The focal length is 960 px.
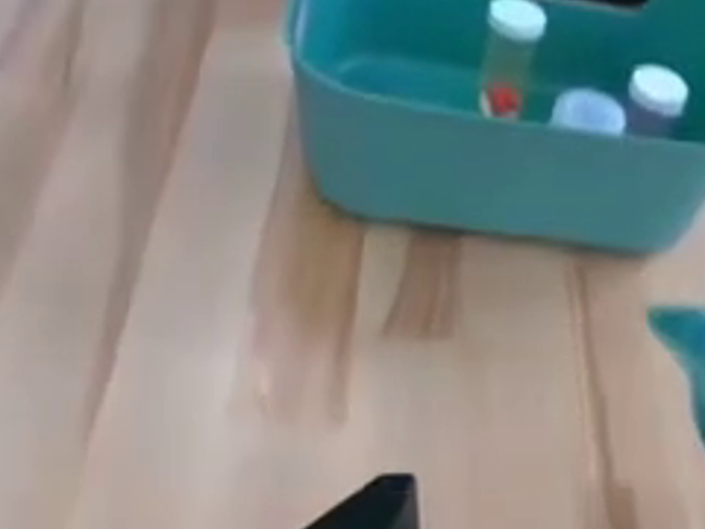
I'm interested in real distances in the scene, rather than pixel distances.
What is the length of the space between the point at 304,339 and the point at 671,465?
154 millimetres

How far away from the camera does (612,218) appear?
41.3 centimetres

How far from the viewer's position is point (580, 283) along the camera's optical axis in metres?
0.424

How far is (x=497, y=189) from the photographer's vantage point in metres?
0.407

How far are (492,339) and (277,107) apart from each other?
16.8cm

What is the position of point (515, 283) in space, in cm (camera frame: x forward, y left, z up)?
(42.1, -7.2, -0.8)

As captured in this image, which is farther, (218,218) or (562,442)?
(218,218)

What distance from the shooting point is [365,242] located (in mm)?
432

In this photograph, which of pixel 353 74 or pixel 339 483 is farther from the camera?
pixel 353 74

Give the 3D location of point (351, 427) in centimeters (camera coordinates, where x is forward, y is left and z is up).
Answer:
(36.4, 0.0, -6.1)

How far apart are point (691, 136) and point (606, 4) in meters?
0.165

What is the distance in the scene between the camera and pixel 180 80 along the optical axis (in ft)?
1.628

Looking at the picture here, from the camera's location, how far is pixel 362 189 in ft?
1.383

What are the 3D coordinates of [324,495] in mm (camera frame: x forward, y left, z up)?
(343, 9, -81)

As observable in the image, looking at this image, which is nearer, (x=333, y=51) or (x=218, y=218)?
(x=218, y=218)

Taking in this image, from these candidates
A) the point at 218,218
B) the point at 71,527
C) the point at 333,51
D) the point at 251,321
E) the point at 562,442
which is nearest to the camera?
the point at 71,527

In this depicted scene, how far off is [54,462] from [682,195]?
0.863 ft

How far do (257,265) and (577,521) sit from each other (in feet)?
0.556

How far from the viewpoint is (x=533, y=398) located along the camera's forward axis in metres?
0.379

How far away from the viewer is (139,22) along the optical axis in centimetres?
52.7

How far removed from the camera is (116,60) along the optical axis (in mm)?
504

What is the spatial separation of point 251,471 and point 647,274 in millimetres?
202

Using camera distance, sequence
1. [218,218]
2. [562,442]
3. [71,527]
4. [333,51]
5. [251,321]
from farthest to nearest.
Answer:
[333,51] → [218,218] → [251,321] → [562,442] → [71,527]
